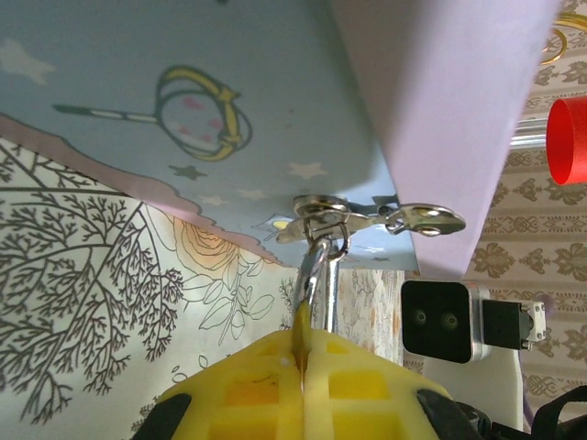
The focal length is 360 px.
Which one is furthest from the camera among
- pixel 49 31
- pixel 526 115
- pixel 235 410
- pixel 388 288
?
pixel 526 115

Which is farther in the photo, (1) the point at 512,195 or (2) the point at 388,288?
(1) the point at 512,195

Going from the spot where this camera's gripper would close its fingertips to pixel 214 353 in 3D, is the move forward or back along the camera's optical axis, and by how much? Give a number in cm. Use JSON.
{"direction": "forward", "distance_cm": 1.8}

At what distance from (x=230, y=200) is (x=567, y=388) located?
2.384ft

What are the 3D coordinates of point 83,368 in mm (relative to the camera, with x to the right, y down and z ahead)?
(-43, 29, 71)

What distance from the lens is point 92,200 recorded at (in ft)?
0.24

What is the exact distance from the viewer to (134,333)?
0.08m

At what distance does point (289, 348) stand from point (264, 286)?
0.06m

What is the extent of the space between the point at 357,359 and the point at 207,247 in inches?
2.22

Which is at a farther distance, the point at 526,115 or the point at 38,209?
the point at 526,115

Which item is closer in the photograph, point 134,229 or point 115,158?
point 115,158

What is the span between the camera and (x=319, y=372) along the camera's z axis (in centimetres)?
7.0

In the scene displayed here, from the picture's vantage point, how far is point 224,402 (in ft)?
0.20

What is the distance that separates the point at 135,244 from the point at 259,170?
40mm

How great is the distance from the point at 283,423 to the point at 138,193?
0.06 metres

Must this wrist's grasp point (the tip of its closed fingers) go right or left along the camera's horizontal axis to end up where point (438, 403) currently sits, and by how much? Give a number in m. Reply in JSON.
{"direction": "right", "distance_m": 0.022}

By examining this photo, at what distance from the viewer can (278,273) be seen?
156mm

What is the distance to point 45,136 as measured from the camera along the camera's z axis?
0.185 ft

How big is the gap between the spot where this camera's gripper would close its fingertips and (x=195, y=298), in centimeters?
3.5

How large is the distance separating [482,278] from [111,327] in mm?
715

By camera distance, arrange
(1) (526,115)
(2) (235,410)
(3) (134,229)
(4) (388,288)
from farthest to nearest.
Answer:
(1) (526,115) > (4) (388,288) > (3) (134,229) > (2) (235,410)

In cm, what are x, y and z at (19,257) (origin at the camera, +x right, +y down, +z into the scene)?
(-4.7, 0.6, 6.0)

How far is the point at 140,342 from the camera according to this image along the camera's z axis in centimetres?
8.4

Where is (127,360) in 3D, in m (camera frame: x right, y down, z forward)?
(-0.038, 0.032, 0.081)

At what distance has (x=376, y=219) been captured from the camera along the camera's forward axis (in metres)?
0.08

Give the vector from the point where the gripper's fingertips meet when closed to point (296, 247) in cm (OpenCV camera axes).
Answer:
(-0.2, -2.6, 2.2)

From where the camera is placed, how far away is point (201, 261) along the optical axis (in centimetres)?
10.6
